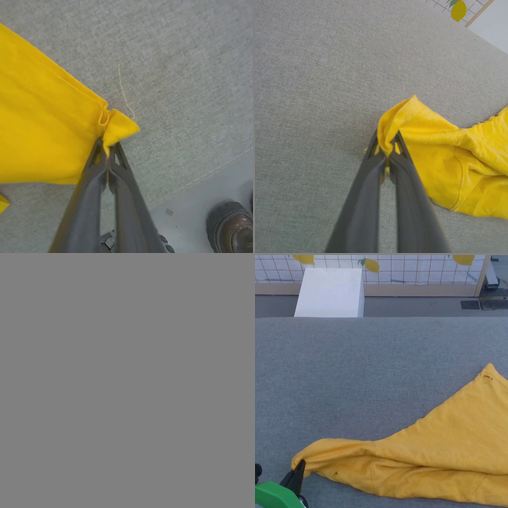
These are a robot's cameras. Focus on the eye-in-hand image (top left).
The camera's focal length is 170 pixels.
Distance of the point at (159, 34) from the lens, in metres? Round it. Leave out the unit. 0.10
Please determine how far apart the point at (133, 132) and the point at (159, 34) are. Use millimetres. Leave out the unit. 57
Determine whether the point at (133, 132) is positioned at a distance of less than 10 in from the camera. Yes.
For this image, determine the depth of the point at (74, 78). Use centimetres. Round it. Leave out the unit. 9
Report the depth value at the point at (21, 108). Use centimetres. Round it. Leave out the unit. 9
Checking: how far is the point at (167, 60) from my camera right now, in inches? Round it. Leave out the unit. 4
